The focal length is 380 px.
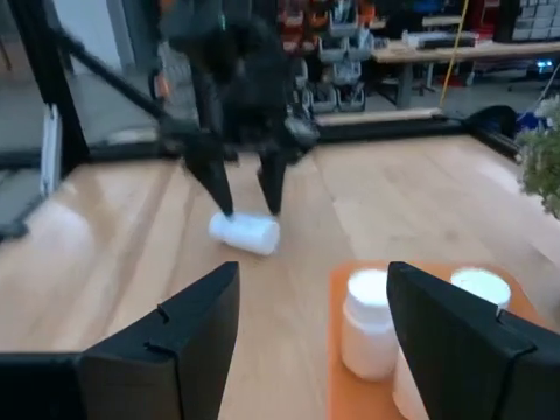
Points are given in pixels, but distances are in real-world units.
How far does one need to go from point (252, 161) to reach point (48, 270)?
1.131ft

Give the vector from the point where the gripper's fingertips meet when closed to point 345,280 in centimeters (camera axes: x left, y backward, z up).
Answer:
(-5.4, -25.5, -4.9)

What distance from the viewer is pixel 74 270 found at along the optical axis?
39.9cm

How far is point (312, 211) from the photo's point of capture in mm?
482

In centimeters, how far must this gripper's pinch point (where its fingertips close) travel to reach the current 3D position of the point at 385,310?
14.7

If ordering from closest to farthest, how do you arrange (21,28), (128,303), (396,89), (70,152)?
(128,303) < (21,28) < (70,152) < (396,89)

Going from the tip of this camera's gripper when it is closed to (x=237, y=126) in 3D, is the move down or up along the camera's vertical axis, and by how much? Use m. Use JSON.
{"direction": "up", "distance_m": 0.105}

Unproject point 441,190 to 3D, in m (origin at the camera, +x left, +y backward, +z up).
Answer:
(-0.220, -0.514, 0.026)

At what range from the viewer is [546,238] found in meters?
0.41

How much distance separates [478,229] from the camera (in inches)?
16.87

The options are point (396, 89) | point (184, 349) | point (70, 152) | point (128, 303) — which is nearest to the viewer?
point (184, 349)

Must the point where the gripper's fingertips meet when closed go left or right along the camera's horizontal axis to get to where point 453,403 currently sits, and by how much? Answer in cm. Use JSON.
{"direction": "right", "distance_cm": 2.5}

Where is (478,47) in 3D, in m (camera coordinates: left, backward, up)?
(-1.143, -2.166, 0.936)

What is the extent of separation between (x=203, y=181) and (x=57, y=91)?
1.301ft

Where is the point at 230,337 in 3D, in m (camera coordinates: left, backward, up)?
(0.012, -0.092, -0.031)

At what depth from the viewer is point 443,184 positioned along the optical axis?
52.8cm

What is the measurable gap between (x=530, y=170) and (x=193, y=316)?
0.28 meters

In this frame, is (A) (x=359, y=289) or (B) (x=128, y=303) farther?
(B) (x=128, y=303)

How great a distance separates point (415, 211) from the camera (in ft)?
1.54

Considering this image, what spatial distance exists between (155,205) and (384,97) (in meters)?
2.57

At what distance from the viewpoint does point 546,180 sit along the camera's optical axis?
0.26 meters

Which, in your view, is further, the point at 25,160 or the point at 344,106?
the point at 344,106

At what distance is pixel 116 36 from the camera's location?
15.528 ft

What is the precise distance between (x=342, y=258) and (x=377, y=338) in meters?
0.15

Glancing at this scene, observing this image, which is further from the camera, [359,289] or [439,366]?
[359,289]

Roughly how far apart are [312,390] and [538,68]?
4561 millimetres

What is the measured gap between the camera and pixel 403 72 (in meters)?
2.37
